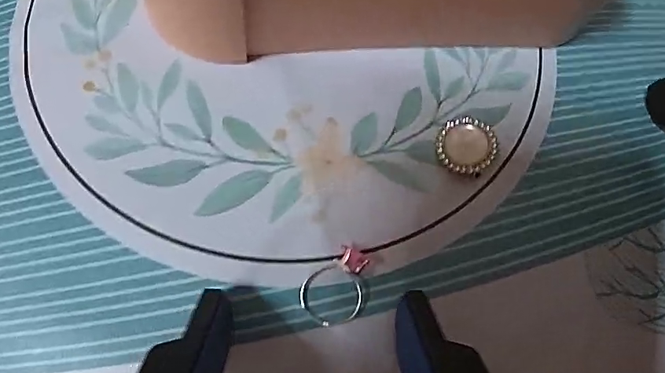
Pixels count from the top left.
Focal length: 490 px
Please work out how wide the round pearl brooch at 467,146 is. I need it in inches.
That'd be about 0.8in.
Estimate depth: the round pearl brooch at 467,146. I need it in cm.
14.5cm.
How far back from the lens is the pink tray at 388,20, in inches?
Roughly 5.5in.
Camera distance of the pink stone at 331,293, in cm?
Roughly 13.1cm.
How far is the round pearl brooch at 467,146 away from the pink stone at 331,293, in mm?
approx 62mm
